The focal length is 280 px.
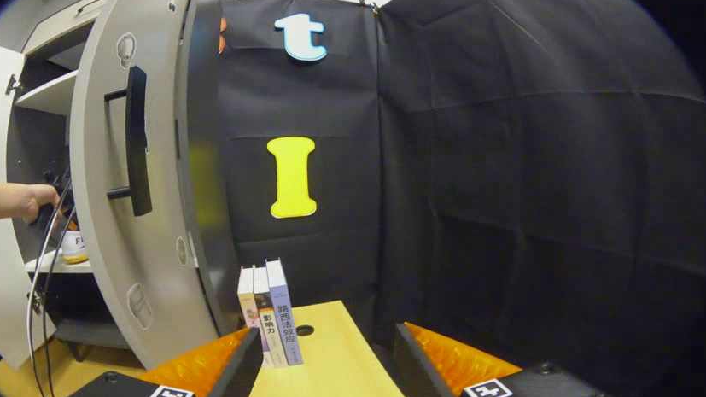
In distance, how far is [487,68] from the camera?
0.630 m

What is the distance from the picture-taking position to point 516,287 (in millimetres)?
623

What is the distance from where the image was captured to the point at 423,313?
36.17 inches

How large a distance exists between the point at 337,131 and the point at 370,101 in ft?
0.688

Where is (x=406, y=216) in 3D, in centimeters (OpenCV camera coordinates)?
(19.7, 7.3, 97.9)

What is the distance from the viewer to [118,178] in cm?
17.9

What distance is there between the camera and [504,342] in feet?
2.057

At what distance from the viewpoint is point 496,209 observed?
0.681 m

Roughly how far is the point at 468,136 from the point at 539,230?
1.190 ft

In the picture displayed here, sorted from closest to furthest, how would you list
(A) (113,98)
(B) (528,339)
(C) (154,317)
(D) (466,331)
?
(A) (113,98), (C) (154,317), (B) (528,339), (D) (466,331)

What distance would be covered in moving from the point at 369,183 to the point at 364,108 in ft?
1.093

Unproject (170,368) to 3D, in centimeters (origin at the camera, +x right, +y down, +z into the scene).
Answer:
(-7.5, 8.1, 7.3)

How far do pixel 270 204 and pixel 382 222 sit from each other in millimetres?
454

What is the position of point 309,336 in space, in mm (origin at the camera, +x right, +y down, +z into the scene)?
(-110, 426, 647)

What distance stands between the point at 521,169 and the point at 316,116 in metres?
0.701

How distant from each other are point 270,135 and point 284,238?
41.2cm

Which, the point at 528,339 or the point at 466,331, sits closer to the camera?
the point at 528,339

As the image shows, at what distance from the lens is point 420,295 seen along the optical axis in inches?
36.63

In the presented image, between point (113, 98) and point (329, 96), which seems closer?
point (113, 98)

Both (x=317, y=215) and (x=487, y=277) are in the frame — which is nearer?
(x=487, y=277)

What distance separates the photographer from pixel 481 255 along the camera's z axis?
72.8 cm

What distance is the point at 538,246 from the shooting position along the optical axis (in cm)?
57.3

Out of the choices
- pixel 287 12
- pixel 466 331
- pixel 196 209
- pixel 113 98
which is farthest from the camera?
pixel 287 12
